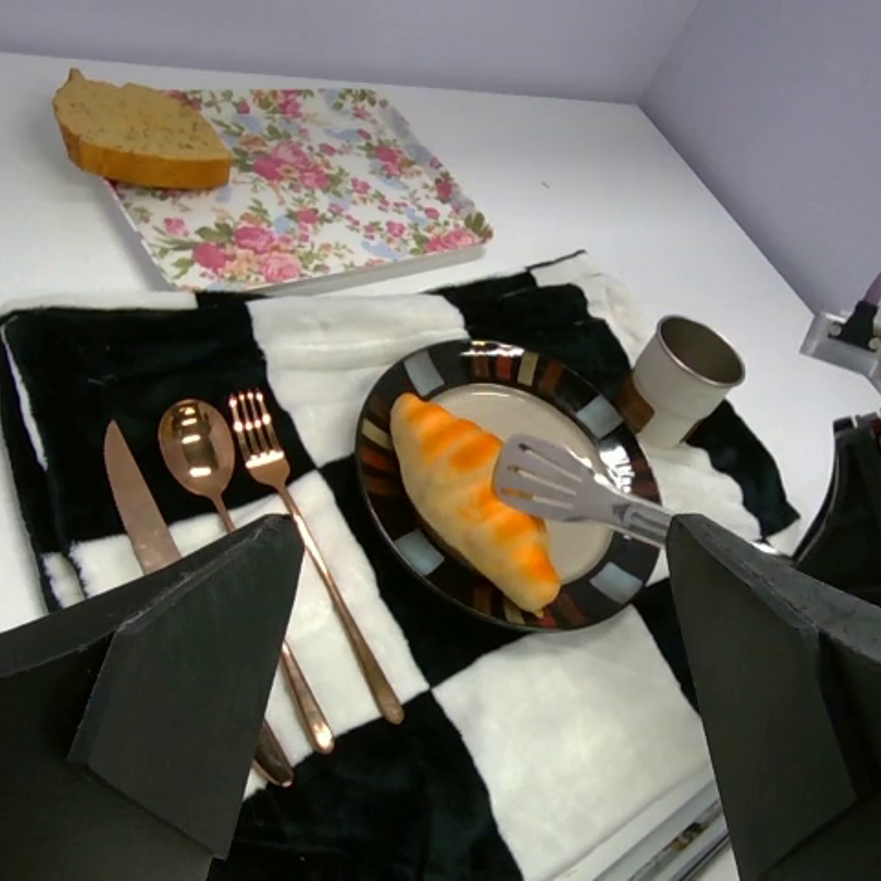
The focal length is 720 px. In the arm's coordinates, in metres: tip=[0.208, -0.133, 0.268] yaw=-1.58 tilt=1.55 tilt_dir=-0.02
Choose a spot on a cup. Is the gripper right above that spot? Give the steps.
Cup: pixel (689, 368)
Going straight down, the gripper lands at: (277, 789)
Error right in the picture ≈ 0.224 m
Error up in the picture ≈ 0.284 m
Picture right, in the arm's axes = (cos(yaw), sin(yaw)) = (cos(-1.58), sin(-1.58)) = (-0.009, -1.000)
Picture up, in the arm's axes = (-sin(yaw), cos(yaw)) = (1.000, -0.009)
Move = error right × picture right + error up × picture up = 0.224 × (-0.009, -1.000) + 0.284 × (1.000, -0.009) = (0.282, -0.227) m
Goal = tip + move = (0.208, -0.133) + (0.282, -0.227) = (0.490, -0.360) m
Distance to move = √(0.282² + (-0.227)²) = 0.362 m
Lined up (within 0.02 m)? 0.362 ≥ 0.02, so no
